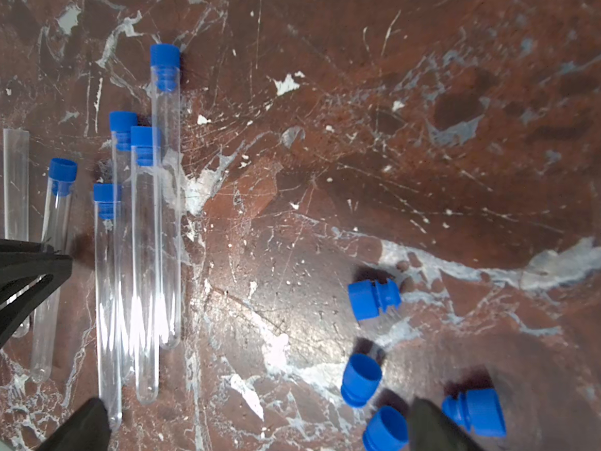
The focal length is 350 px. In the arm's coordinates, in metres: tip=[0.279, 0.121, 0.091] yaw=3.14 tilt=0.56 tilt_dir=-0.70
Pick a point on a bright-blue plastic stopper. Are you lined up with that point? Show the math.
Bright-blue plastic stopper: at (371, 295)
Going straight down, the gripper lands at: (331, 306)
Offset right in the picture ≈ 0.021 m
Offset up in the picture ≈ 0.012 m
Picture right, in the arm's axes = (cos(yaw), sin(yaw)) = (cos(3.14), sin(3.14)) = (-1.000, 0.002)
Picture up, in the arm's axes = (-sin(yaw), cos(yaw)) = (-0.002, -1.000)
Move = offset right · picture right + offset up · picture up = 0.021 · (-1.000, 0.002) + 0.012 · (-0.002, -1.000) = (-0.021, -0.012) m
Target = tip + move = (0.279, 0.121) + (-0.021, -0.012) = (0.258, 0.109) m
Length of the move = √((-0.021)² + (-0.012)²) = 0.024 m
Lined up (within 0.02 m)? 0.024 ≥ 0.02, so no
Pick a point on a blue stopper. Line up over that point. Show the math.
Blue stopper: at (385, 435)
Going straight down, the gripper lands at: (331, 306)
Offset right in the picture ≈ 0.029 m
Offset up in the picture ≈ -0.046 m
Picture right, in the arm's axes = (cos(yaw), sin(yaw)) = (cos(3.14), sin(3.14)) = (-1.000, 0.002)
Picture up, in the arm's axes = (-sin(yaw), cos(yaw)) = (-0.002, -1.000)
Move = offset right · picture right + offset up · picture up = 0.029 · (-1.000, 0.002) + (-0.046) · (-0.002, -1.000) = (-0.029, 0.046) m
Target = tip + move = (0.279, 0.121) + (-0.029, 0.046) = (0.250, 0.167) m
Length of the move = √((-0.029)² + 0.046²) = 0.054 m
Lined up before the move (within 0.02 m)? 0.054 ≥ 0.02, so no
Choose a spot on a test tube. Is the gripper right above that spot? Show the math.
Test tube: at (103, 192)
Going straight down, the gripper lands at: (331, 306)
Offset right in the picture ≈ -0.136 m
Offset up in the picture ≈ 0.049 m
Picture right, in the arm's axes = (cos(yaw), sin(yaw)) = (cos(3.14), sin(3.14)) = (-1.000, 0.002)
Picture up, in the arm's axes = (-sin(yaw), cos(yaw)) = (-0.002, -1.000)
Move = offset right · picture right + offset up · picture up = -0.136 · (-1.000, 0.002) + 0.049 · (-0.002, -1.000) = (0.136, -0.049) m
Target = tip + move = (0.279, 0.121) + (0.136, -0.049) = (0.415, 0.072) m
Length of the move = √(0.136² + (-0.049)²) = 0.145 m
Lined up (within 0.02 m)? 0.145 ≥ 0.02, so no
